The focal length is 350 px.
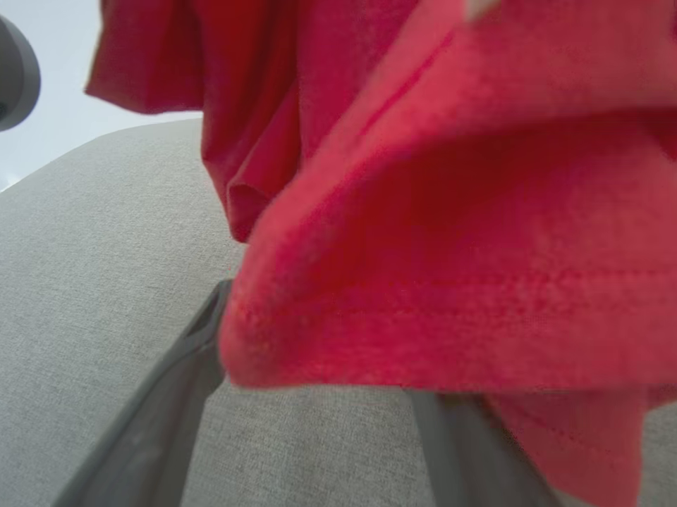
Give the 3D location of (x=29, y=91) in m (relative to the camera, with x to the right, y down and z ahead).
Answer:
(-0.103, -0.055, 0.111)

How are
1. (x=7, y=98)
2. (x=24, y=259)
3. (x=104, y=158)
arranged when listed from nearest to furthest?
(x=7, y=98), (x=24, y=259), (x=104, y=158)

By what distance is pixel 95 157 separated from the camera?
1.450 feet

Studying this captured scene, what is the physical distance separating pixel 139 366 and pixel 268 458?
9.1cm

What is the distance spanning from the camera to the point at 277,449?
126 millimetres

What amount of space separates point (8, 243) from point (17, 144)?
80.8cm

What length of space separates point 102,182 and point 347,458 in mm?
378

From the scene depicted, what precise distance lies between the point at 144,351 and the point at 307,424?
10.4 centimetres

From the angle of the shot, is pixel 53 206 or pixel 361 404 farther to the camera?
pixel 53 206

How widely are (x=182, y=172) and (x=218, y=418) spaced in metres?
0.259

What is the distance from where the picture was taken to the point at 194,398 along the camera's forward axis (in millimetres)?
72

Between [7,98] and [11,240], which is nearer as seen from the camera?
[7,98]

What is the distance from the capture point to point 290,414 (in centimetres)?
13.4

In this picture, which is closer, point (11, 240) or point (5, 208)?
point (11, 240)

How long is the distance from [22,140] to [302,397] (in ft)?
3.644

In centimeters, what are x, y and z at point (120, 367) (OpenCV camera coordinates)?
(-11.5, 6.0, 17.2)

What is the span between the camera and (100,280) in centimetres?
22.9

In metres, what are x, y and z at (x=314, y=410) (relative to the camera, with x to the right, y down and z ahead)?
(-0.010, 0.062, 0.133)

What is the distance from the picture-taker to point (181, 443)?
6.4 centimetres

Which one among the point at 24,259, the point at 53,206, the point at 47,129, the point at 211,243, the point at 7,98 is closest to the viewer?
the point at 7,98

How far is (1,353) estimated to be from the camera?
205 millimetres

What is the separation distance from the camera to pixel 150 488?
0.171 feet

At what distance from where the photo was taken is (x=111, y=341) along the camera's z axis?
0.187 metres
